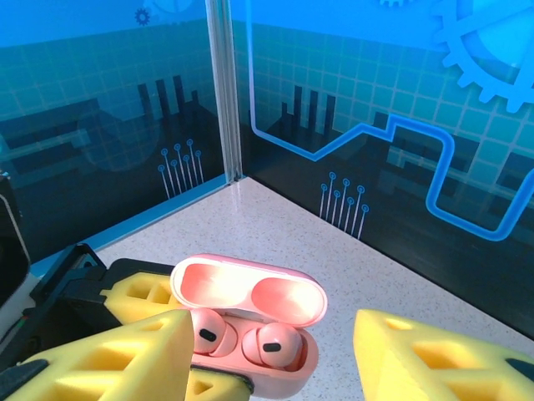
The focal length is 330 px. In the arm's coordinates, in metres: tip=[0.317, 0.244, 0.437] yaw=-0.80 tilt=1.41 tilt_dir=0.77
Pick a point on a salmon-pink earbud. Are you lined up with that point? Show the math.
Salmon-pink earbud: pixel (215, 337)
Where the gripper would land, going straight down: (273, 382)
Gap right in the picture ≈ -0.020 m
Gap up in the picture ≈ 0.010 m
Picture right, in the arm's axes = (cos(yaw), sin(yaw)) = (cos(-0.80), sin(-0.80)) = (0.697, -0.717)
Picture up, in the arm's axes = (-sin(yaw), cos(yaw)) = (0.717, 0.697)
Move = gap right × picture right + gap up × picture up = -0.020 × (0.697, -0.717) + 0.010 × (0.717, 0.697) = (-0.007, 0.021) m
Target = tip + move = (0.317, 0.244) + (-0.007, 0.021) = (0.310, 0.265) m
Distance to move = √((-0.007)² + 0.021²) = 0.022 m
Lined up (within 0.02 m)? 0.022 ≥ 0.02, so no
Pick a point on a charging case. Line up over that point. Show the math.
Charging case: pixel (253, 296)
Where the gripper would land, going straight down: (273, 382)
Gap right in the picture ≈ -0.007 m
Gap up in the picture ≈ 0.024 m
Picture right, in the arm's axes = (cos(yaw), sin(yaw)) = (cos(-0.80), sin(-0.80)) = (0.697, -0.717)
Picture up, in the arm's axes = (-sin(yaw), cos(yaw)) = (0.717, 0.697)
Move = gap right × picture right + gap up × picture up = -0.007 × (0.697, -0.717) + 0.024 × (0.717, 0.697) = (0.012, 0.022) m
Target = tip + move = (0.317, 0.244) + (0.012, 0.022) = (0.329, 0.266) m
Distance to move = √(0.012² + 0.022²) = 0.025 m
Lined up already (within 0.02 m)? 0.025 ≥ 0.02, so no
